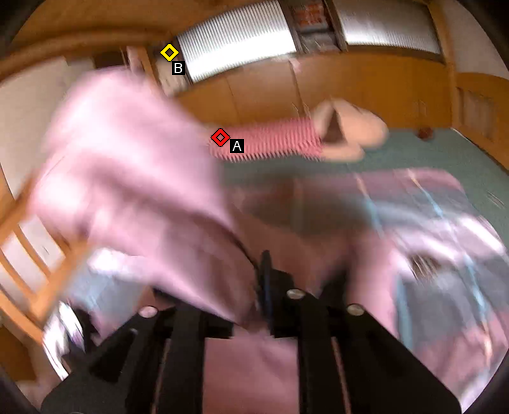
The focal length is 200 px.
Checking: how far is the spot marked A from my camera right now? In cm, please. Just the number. 98.4
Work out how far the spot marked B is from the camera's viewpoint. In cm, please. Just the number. 93.1
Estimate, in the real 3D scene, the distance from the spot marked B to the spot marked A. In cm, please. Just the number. 79.0
